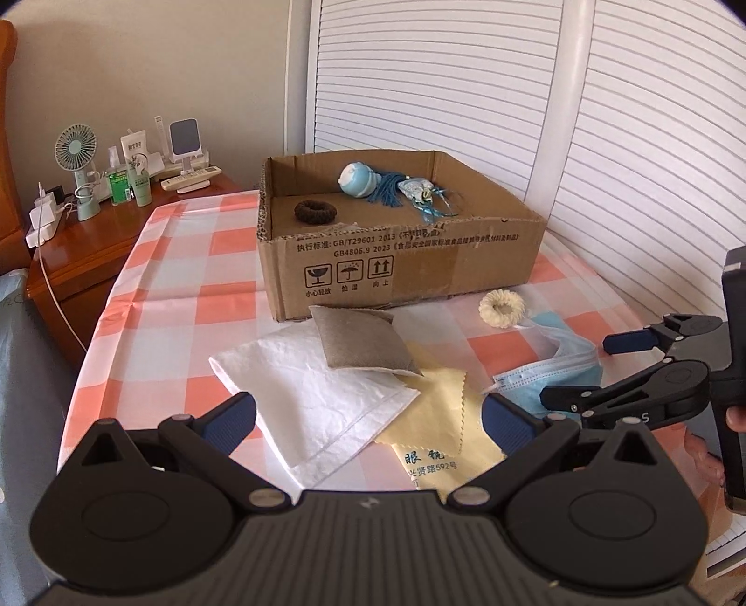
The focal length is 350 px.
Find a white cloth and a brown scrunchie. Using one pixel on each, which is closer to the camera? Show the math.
White cloth: at (317, 401), depth ≈ 20.2 cm
Brown scrunchie: at (315, 210), depth ≈ 36.1 cm
Comparison: 20.2 < 36.1
Answer: white cloth
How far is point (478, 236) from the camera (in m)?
0.27
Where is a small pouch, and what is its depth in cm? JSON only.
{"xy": [417, 190], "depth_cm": 41.8}
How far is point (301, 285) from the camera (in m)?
0.25
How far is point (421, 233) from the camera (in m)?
0.25
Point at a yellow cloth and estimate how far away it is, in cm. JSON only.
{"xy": [443, 419], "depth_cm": 20.3}
